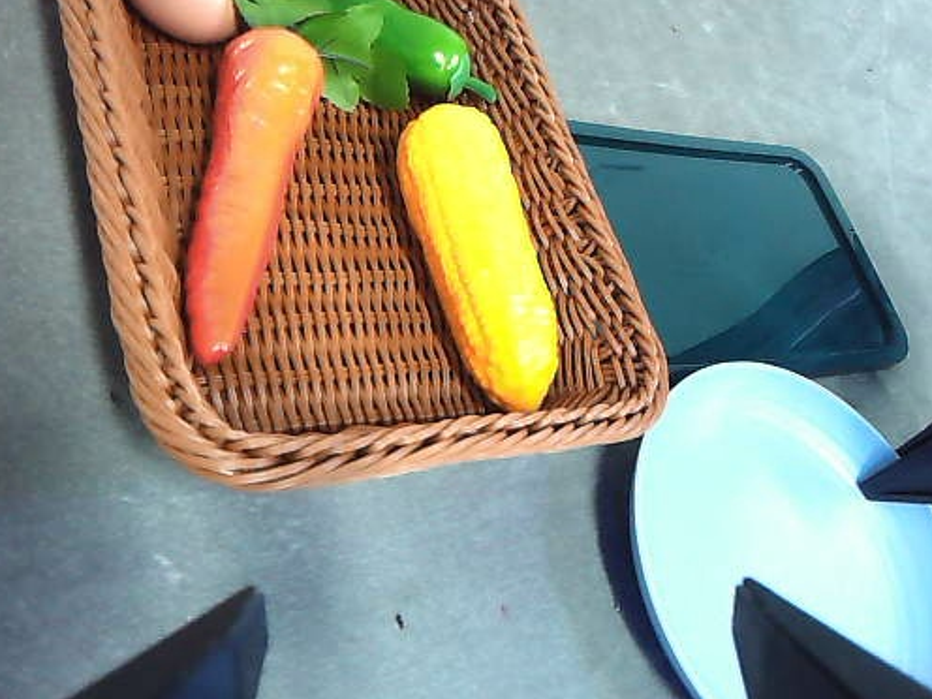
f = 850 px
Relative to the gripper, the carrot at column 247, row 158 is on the left.
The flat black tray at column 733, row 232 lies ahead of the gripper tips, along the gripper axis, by 41 cm.
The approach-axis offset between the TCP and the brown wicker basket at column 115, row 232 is 15 cm.
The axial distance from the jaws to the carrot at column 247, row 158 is 22 cm.
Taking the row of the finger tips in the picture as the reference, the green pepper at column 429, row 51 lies above it.
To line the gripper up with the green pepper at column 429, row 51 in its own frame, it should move 3 cm left and 8 cm up.
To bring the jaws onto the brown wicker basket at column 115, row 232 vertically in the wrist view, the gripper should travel 3 cm up.
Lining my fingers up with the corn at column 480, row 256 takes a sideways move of 1 cm left.
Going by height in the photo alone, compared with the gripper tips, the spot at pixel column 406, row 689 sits lower.
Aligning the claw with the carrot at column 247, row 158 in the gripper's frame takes 9 cm left and 4 cm up.
